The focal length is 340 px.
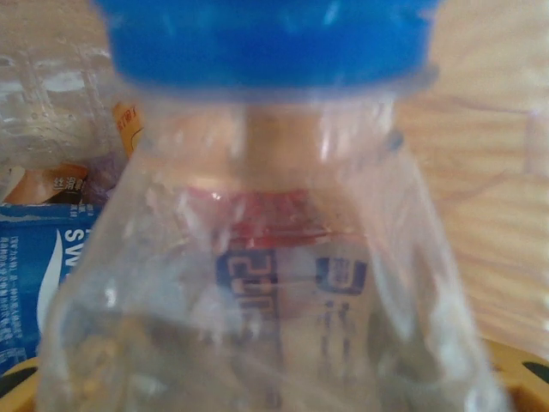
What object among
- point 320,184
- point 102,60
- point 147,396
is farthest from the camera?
point 320,184

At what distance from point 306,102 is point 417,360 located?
0.779 feet

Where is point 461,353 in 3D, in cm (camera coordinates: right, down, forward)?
(4.0, 3.2, 7.0)

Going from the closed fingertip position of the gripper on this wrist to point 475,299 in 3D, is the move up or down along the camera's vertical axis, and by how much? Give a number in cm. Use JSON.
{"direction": "down", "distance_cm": 4.9}

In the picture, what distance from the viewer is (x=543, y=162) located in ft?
0.936

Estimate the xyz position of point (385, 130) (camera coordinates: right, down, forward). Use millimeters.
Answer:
(100, -64, 292)

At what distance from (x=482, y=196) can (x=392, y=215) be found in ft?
0.272

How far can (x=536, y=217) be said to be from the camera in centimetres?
28.5

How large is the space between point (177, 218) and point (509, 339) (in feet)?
1.010

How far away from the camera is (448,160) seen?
29.3 centimetres

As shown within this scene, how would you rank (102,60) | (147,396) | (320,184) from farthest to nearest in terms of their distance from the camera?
(320,184) → (102,60) → (147,396)

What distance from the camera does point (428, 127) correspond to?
0.960 feet

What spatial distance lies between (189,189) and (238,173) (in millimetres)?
41

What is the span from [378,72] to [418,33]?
4.3cm

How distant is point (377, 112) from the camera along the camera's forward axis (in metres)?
0.289

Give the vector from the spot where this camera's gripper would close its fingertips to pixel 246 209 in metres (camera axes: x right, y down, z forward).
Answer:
(-0.020, -0.030, 0.170)

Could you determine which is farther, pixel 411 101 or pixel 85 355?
pixel 411 101

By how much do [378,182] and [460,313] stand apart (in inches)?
5.07

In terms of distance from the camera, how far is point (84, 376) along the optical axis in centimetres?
6.5

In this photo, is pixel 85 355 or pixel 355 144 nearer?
pixel 85 355

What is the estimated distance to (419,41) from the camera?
0.276m

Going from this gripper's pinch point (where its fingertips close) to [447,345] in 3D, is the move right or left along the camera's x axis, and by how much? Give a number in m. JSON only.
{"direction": "right", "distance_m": 0.037}

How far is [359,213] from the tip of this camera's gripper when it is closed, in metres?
0.201

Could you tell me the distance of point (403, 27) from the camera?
0.886 feet

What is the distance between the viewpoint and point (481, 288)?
29.1cm

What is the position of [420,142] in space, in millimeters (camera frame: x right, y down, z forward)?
(132, -54, 293)

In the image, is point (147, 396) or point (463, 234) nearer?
point (147, 396)
